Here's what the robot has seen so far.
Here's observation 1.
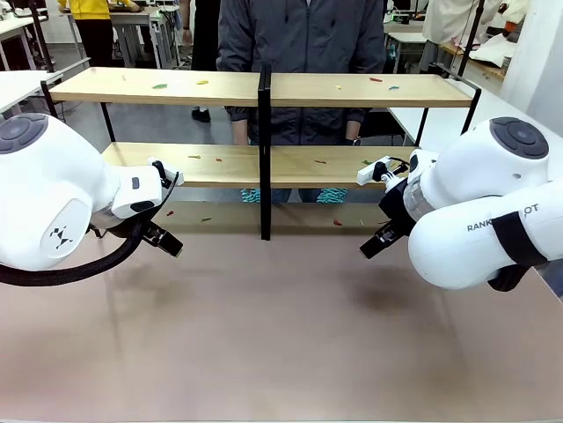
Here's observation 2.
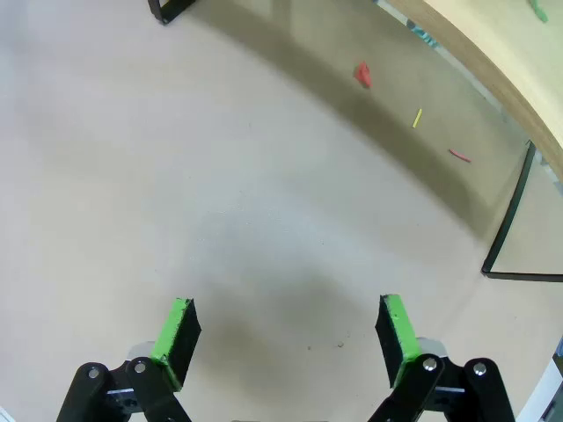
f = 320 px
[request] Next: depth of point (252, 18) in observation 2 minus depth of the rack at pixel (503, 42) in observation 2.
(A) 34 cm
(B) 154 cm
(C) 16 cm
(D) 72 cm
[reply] (C) 16 cm
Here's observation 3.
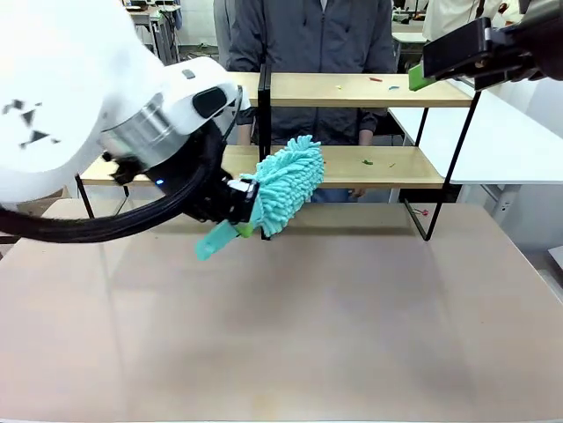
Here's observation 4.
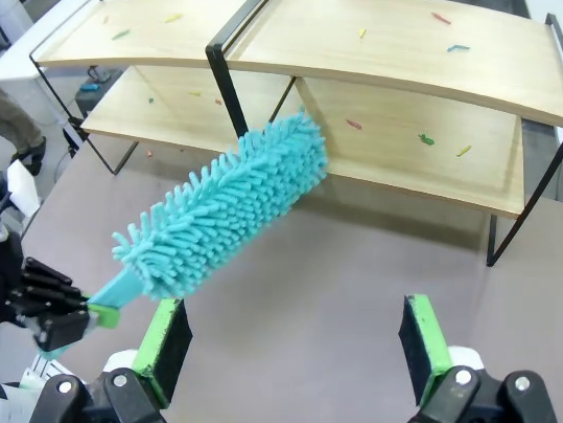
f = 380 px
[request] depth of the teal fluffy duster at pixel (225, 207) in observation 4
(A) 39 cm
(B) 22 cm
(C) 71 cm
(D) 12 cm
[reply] (A) 39 cm
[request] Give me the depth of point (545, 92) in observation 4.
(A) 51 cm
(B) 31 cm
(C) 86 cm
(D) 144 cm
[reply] (B) 31 cm
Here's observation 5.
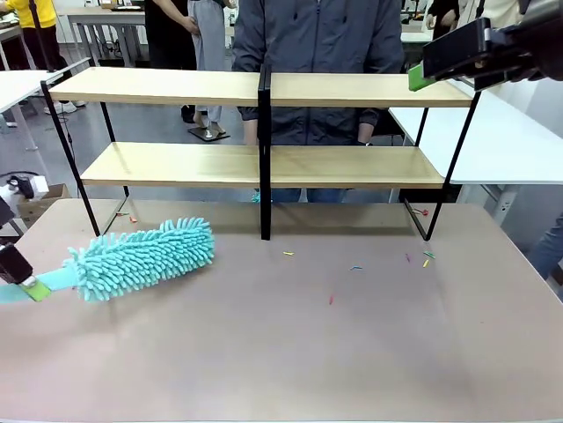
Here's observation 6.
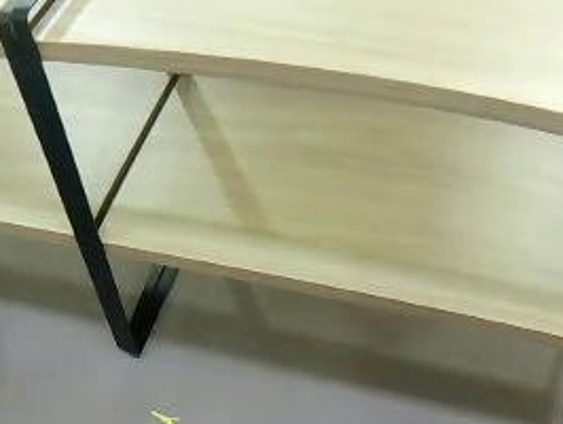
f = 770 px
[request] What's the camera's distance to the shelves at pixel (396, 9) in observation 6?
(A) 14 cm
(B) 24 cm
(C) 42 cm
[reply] (C) 42 cm
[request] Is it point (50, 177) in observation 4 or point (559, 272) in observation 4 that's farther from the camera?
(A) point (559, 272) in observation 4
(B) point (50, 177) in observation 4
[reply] (B) point (50, 177) in observation 4
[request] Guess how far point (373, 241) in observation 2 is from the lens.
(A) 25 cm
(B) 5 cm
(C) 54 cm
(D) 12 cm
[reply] (A) 25 cm
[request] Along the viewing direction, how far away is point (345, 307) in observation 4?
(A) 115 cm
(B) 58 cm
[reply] (B) 58 cm
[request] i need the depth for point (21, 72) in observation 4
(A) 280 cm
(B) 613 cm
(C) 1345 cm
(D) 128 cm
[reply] (D) 128 cm
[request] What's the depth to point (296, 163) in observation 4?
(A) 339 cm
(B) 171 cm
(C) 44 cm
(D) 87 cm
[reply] (C) 44 cm
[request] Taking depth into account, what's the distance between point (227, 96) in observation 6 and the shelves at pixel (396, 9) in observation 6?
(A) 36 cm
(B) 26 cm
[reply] (B) 26 cm
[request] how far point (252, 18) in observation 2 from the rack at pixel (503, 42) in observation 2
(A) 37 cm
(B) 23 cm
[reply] (B) 23 cm
